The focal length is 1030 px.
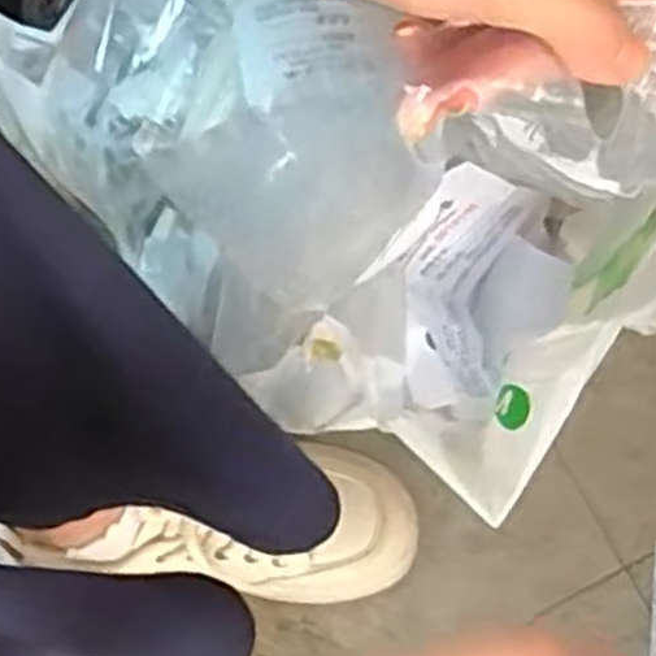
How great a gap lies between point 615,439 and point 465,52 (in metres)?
0.427

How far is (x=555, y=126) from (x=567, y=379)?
0.500 feet

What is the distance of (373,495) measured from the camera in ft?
1.995

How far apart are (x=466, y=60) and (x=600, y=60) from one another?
0.036m

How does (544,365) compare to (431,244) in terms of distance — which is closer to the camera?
(544,365)

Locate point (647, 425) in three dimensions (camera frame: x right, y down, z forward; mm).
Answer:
(204, 62, 645)

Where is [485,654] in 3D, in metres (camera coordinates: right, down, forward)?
(0.035, 0.073, 0.226)

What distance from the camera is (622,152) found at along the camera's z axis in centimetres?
28.9

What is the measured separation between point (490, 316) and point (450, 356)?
0.088 ft

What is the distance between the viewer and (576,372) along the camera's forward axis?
1.326 feet

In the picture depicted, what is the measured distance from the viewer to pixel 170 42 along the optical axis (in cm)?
57.3

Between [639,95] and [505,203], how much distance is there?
0.583 feet

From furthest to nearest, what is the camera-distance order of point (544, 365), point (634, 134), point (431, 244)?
point (431, 244)
point (544, 365)
point (634, 134)

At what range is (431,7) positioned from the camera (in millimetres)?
254

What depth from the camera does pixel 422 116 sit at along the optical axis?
0.266 metres

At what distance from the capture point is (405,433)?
0.420m

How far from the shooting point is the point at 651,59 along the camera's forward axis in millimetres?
281

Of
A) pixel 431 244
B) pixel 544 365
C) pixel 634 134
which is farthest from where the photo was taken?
pixel 431 244

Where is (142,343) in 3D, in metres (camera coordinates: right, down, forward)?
(-0.057, 0.005, 0.328)

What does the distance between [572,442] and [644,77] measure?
39.9cm

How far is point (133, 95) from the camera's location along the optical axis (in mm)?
567

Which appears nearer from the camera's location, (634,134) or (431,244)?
(634,134)
